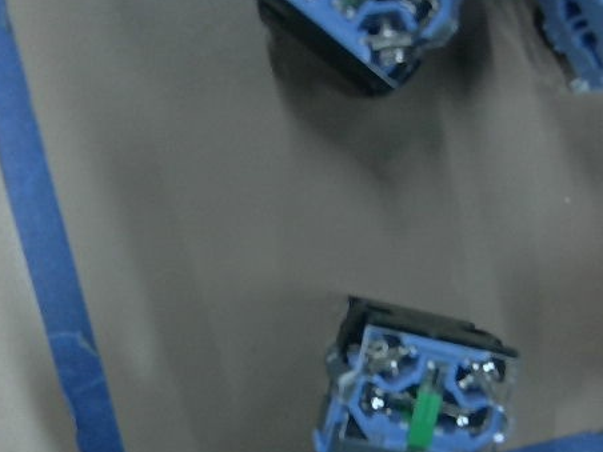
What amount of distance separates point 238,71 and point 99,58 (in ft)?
0.096

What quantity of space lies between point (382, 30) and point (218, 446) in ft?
0.334

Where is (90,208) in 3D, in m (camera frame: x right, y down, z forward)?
(-0.046, -0.004, 0.141)

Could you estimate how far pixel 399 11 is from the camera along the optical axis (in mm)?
113

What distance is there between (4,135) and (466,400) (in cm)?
11.3

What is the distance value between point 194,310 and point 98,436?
0.038m

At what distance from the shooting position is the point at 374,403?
4.83 inches

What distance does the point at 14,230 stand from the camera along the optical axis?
5.55 inches

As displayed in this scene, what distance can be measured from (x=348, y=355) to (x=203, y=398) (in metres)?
0.040

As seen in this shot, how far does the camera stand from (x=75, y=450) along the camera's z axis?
0.482 feet

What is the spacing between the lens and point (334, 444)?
12.3 centimetres

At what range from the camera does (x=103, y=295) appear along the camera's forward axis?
0.144 meters

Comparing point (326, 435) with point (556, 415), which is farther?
point (556, 415)

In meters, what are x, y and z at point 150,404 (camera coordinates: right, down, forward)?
(-0.036, 0.042, 0.147)

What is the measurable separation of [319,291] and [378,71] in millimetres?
56

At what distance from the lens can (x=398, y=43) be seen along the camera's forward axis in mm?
114

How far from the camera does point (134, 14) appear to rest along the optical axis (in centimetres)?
13.7

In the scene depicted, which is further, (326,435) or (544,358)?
(544,358)

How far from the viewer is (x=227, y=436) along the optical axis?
14.9 centimetres

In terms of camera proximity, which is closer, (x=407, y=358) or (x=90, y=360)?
(x=407, y=358)

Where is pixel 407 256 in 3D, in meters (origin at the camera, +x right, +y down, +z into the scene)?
(0.025, 0.007, 0.147)
